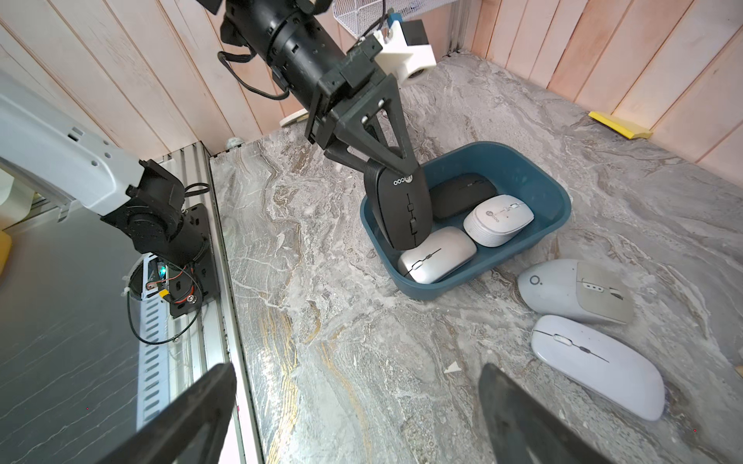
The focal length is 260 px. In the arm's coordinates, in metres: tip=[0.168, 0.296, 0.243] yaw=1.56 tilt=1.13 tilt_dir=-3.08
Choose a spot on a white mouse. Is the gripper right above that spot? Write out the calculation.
White mouse: at (584, 353)
Going straight down, the gripper lands at: (389, 421)
Gap right in the image ≈ 0.202 m
Gap up in the image ≈ 0.052 m
Image right, in the arm's axes = (cos(yaw), sin(yaw)) = (cos(1.56), sin(1.56)) = (0.011, 1.000)
Image up, in the arm's axes = (-sin(yaw), cos(yaw)) = (-1.000, 0.011)
Move = gap right × image right + gap up × image up = 0.202 × (0.011, 1.000) + 0.052 × (-1.000, 0.011) = (-0.050, 0.203) m
New position = tip + move = (0.168, 0.296) + (-0.050, 0.203) = (0.118, 0.499) m
Length of the move = √((-0.050)² + 0.203²) = 0.209 m
Lined up (within 0.02 m)? 0.209 ≥ 0.02, so no
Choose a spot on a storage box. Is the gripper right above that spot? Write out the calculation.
Storage box: at (493, 160)
Going straight down, the gripper lands at: (389, 421)
Gap right in the image ≈ 0.180 m
Gap up in the image ≈ 0.302 m
Image right, in the arm's axes = (cos(yaw), sin(yaw)) = (cos(1.56), sin(1.56)) = (0.011, 1.000)
Image up, in the arm's axes = (-sin(yaw), cos(yaw)) = (-1.000, 0.011)
Move = gap right × image right + gap up × image up = 0.180 × (0.011, 1.000) + 0.302 × (-1.000, 0.011) = (-0.300, 0.183) m
New position = tip + move = (0.168, 0.296) + (-0.300, 0.183) = (-0.132, 0.479) m
Length of the move = √((-0.300)² + 0.183²) = 0.351 m
Lined up (within 0.02 m)? 0.351 ≥ 0.02, so no
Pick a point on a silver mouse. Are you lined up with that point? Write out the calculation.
Silver mouse: at (427, 263)
Going straight down, the gripper lands at: (389, 421)
Gap right in the image ≈ 0.060 m
Gap up in the image ≈ 0.158 m
Image right, in the arm's axes = (cos(yaw), sin(yaw)) = (cos(1.56), sin(1.56)) = (0.011, 1.000)
Image up, in the arm's axes = (-sin(yaw), cos(yaw)) = (-1.000, 0.011)
Move = gap right × image right + gap up × image up = 0.060 × (0.011, 1.000) + 0.158 × (-1.000, 0.011) = (-0.157, 0.062) m
New position = tip + move = (0.168, 0.296) + (-0.157, 0.062) = (0.011, 0.358) m
Length of the move = √((-0.157)² + 0.062²) = 0.169 m
Lined up (within 0.02 m)? 0.169 ≥ 0.02, so no
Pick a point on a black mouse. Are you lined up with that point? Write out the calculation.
Black mouse: at (398, 195)
Going straight down, the gripper lands at: (389, 421)
Gap right in the image ≈ 0.026 m
Gap up in the image ≈ 0.156 m
Image right, in the arm's axes = (cos(yaw), sin(yaw)) = (cos(1.56), sin(1.56)) = (0.011, 1.000)
Image up, in the arm's axes = (-sin(yaw), cos(yaw)) = (-1.000, 0.011)
Move = gap right × image right + gap up × image up = 0.026 × (0.011, 1.000) + 0.156 × (-1.000, 0.011) = (-0.156, 0.028) m
New position = tip + move = (0.168, 0.296) + (-0.156, 0.028) = (0.012, 0.324) m
Length of the move = √((-0.156)² + 0.028²) = 0.158 m
Lined up (within 0.02 m)? 0.158 ≥ 0.02, so no
